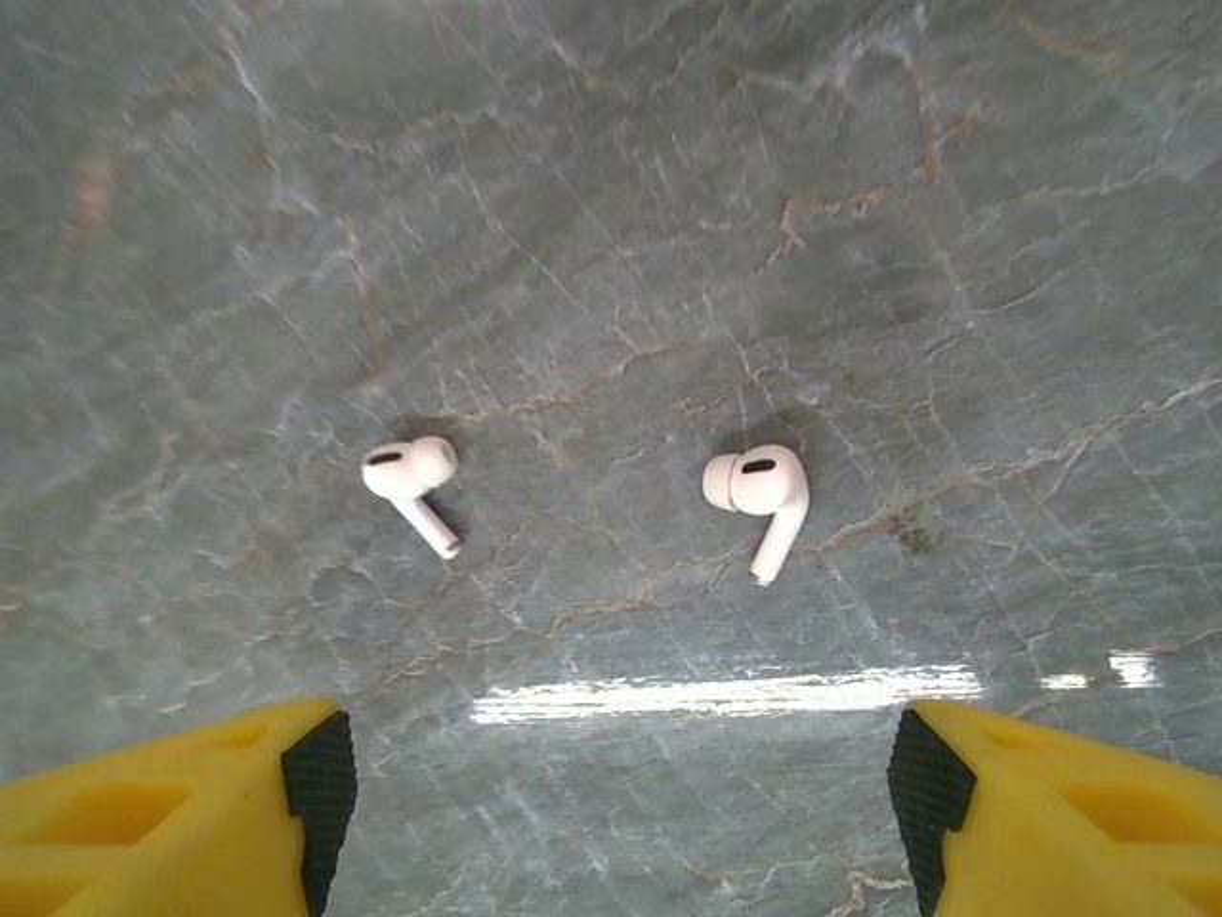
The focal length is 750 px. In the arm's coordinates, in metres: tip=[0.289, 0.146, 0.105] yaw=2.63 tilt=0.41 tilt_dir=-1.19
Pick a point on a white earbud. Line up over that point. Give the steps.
White earbud: pixel (760, 482)
Going straight down, the gripper lands at: (741, 530)
Error right in the image ~ 0.006 m
Error up in the image ~ 0.016 m
Image right, in the arm's axes = (cos(yaw), sin(yaw)) = (cos(2.63), sin(2.63)) = (-0.872, 0.490)
Image up, in the arm's axes = (-sin(yaw), cos(yaw)) = (-0.490, -0.872)
Move = error right * image right + error up * image up = 0.006 * (-0.872, 0.490) + 0.016 * (-0.490, -0.872) = (-0.013, -0.011) m
Goal = tip + move = (0.289, 0.146) + (-0.013, -0.011) = (0.276, 0.135) m
Length of the move = sqrt((-0.013)**2 + (-0.011)**2) = 0.017 m
Lined up before moving (within 0.02 m)? 0.017 < 0.02, so yes
